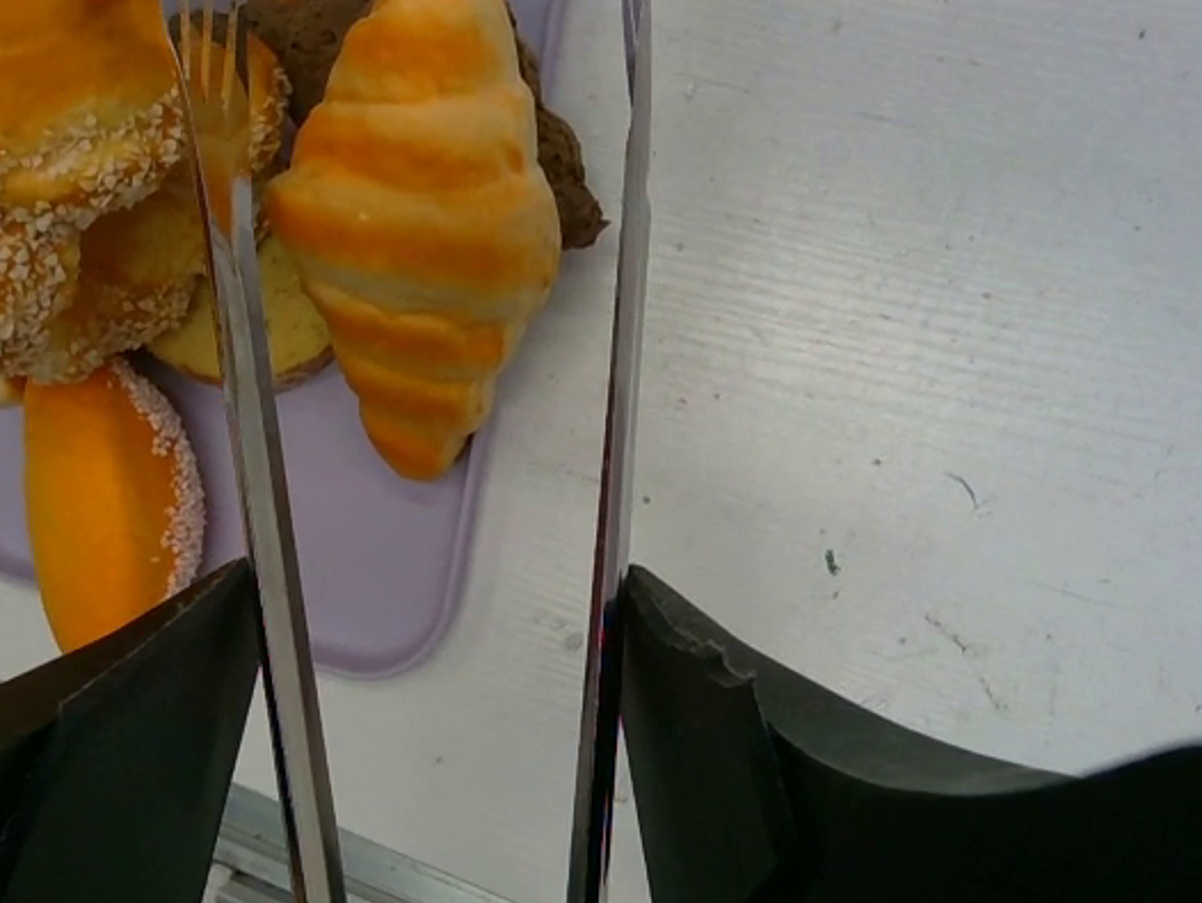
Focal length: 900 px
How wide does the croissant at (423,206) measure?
Approx. 68 millimetres

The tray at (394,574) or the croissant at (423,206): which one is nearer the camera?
The croissant

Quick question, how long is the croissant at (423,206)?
Approx. 115 millimetres

